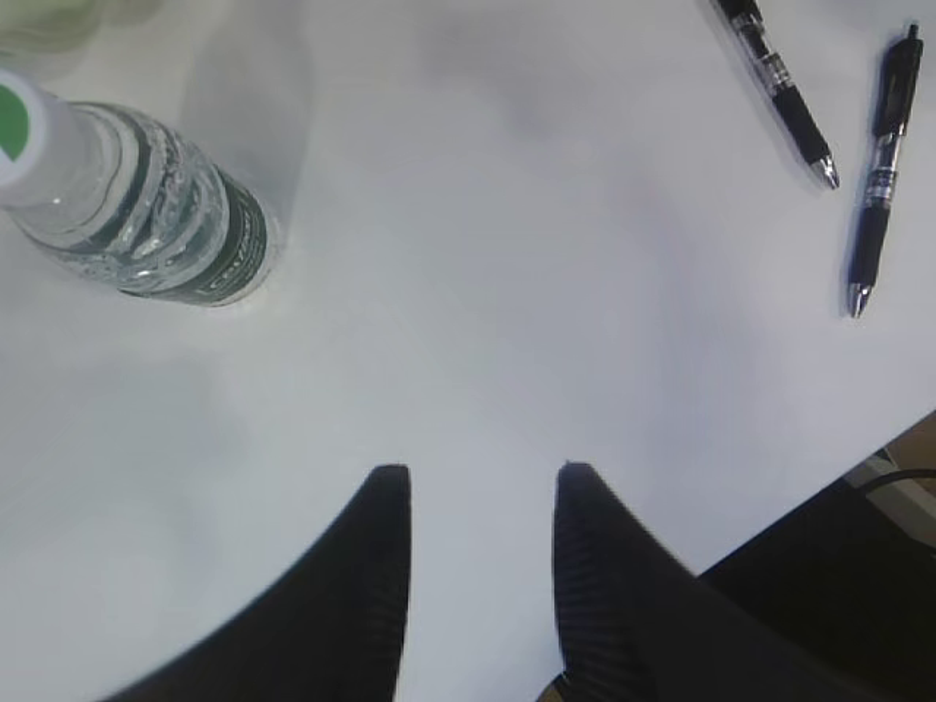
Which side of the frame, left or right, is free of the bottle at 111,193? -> Right.
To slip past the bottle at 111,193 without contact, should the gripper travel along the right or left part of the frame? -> Right.
